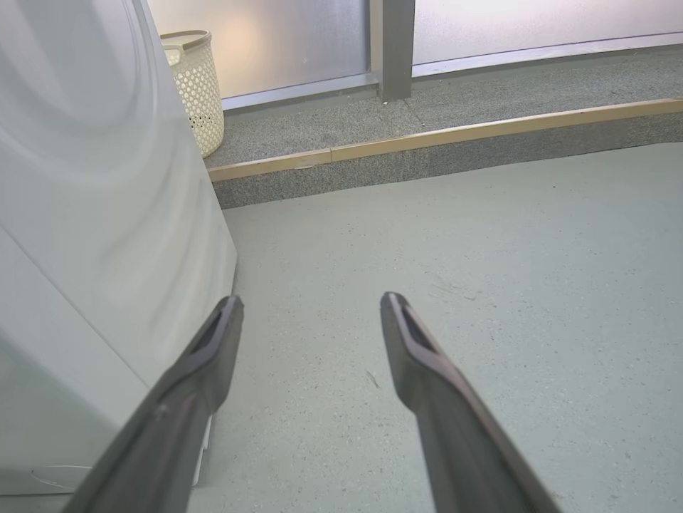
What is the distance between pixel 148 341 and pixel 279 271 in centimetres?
39.9

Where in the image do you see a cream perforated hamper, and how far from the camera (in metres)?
(196, 85), 0.778 metres

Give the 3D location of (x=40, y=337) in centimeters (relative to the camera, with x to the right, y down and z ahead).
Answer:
(-20.9, 5.6, 22.2)

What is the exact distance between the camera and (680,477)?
17.17 inches

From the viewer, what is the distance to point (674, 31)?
1.147m

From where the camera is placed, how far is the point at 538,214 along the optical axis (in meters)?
0.832

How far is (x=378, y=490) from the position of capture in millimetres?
443

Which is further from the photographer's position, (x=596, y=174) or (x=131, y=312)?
(x=596, y=174)

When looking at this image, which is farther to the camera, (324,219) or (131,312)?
(324,219)

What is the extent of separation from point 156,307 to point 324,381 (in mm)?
291

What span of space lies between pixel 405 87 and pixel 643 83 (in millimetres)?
659

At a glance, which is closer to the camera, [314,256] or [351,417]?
[351,417]

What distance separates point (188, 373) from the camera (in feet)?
0.252

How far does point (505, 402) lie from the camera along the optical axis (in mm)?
522

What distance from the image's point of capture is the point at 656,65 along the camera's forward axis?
1113mm

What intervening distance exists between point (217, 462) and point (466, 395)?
512 millimetres

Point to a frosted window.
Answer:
[534,22]

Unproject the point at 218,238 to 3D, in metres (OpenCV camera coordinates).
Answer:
(-0.237, -0.035, 0.652)

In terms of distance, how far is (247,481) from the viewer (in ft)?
1.489
